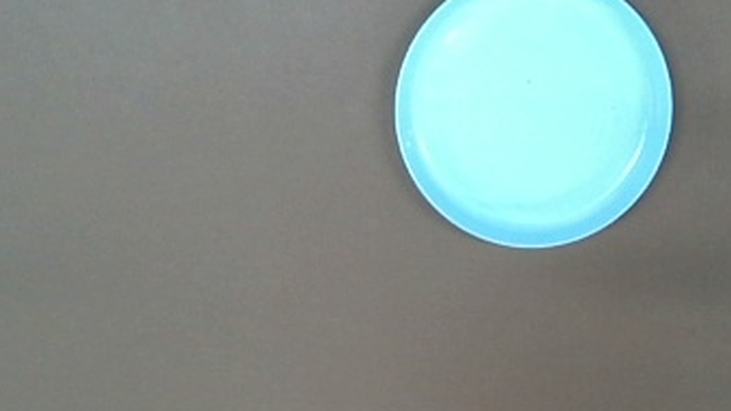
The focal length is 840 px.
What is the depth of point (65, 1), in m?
0.563
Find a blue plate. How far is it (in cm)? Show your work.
Location: (534, 87)
Endpoints: (396, 108), (671, 108)
Size in pixels = 671 − 396 = 275 px
Real size ≈ 18.4 cm
Distance from the camera = focal length × real size ÷ size in pixels = 840 × 18.4 ÷ 275 = 56.2 cm
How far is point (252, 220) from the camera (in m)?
0.600
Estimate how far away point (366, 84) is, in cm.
57.2
